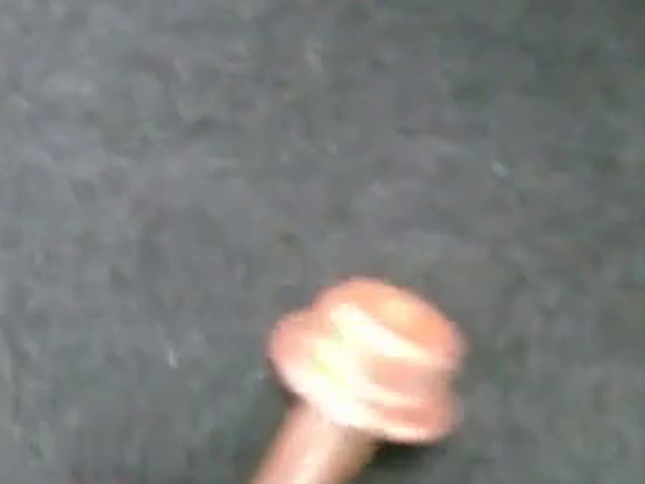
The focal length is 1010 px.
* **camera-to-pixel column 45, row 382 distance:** 12 cm
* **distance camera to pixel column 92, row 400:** 12 cm
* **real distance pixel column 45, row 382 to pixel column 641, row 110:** 7 cm
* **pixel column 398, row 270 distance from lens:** 11 cm
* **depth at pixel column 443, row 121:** 11 cm
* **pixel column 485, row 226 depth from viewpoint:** 11 cm
